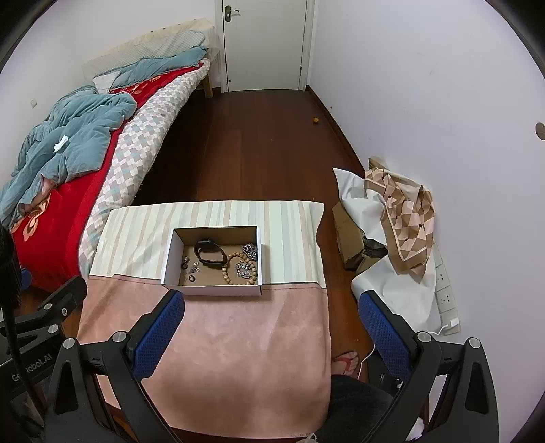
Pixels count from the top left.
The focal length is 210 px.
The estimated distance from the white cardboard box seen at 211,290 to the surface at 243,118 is 161.1 cm.
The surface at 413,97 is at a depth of 57.5 cm.
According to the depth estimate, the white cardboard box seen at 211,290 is 36.0 cm from the camera.
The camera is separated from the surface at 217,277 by 41.7 cm.
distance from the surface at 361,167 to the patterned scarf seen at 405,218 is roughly 63.0 cm
